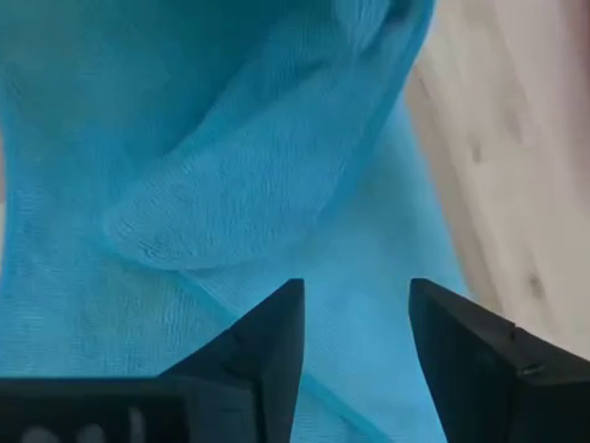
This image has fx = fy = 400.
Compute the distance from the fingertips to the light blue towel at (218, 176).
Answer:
About 0.094 meters.
